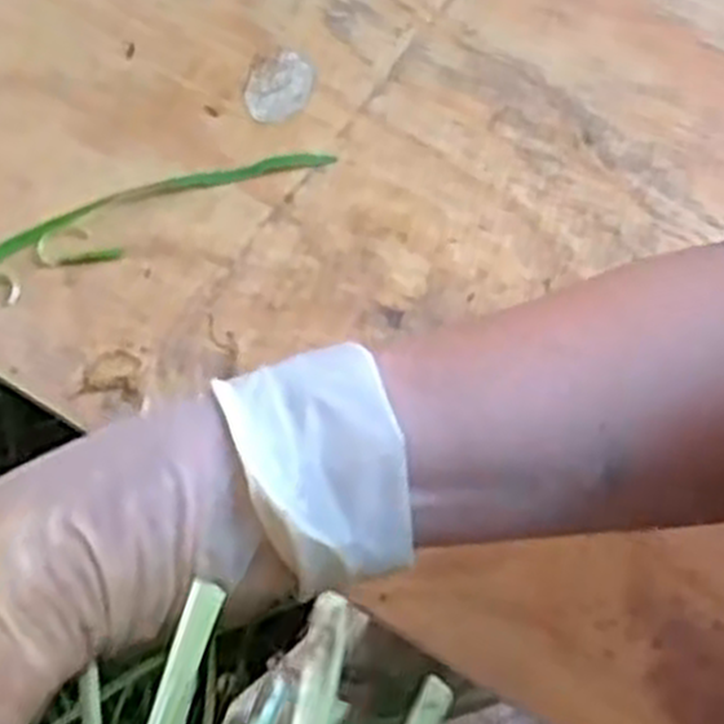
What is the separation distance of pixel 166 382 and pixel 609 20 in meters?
0.289

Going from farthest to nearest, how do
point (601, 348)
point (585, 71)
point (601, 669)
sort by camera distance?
point (585, 71) > point (601, 669) > point (601, 348)

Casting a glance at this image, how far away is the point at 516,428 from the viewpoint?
269mm

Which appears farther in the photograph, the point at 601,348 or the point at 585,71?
the point at 585,71

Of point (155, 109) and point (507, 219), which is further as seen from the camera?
point (155, 109)

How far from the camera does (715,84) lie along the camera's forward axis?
1.608ft

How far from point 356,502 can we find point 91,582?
6.2cm

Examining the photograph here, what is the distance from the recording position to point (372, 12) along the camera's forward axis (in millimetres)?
524

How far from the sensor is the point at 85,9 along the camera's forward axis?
21.28 inches

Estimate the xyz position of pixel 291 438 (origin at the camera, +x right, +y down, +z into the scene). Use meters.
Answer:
(-0.016, 0.017, 0.252)

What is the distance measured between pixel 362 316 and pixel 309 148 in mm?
95

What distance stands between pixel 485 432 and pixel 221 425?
6.6cm

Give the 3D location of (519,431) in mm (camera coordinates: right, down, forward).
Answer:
(40, 17, 269)

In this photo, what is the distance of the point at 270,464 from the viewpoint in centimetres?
24.7

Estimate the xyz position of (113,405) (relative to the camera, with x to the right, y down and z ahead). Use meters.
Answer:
(-0.101, 0.016, 0.438)

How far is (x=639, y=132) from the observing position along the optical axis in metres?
0.478

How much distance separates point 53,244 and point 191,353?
0.087m

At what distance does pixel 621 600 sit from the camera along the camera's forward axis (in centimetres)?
38.6

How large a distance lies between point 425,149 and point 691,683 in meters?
0.252

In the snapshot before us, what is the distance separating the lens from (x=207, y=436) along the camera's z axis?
25.0 centimetres

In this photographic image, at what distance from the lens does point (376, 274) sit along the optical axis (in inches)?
17.86

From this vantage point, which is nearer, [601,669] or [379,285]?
[601,669]

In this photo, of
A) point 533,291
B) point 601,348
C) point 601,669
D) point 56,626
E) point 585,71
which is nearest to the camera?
point 56,626
